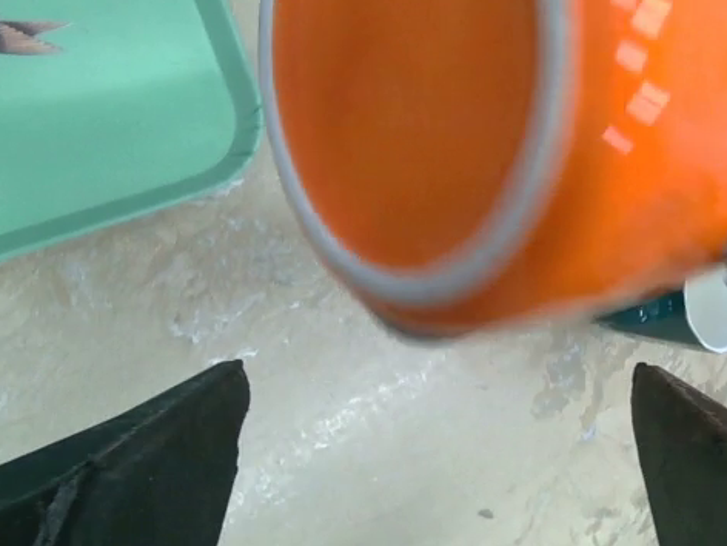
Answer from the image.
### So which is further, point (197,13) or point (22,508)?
point (197,13)

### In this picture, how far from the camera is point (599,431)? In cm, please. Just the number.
51.6

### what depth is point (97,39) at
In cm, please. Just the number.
35.8

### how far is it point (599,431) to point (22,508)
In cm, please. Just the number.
50.3

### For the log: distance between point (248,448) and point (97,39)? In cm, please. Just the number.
23.1

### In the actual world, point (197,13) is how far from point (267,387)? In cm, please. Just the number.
21.2

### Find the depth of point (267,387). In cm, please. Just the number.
39.9

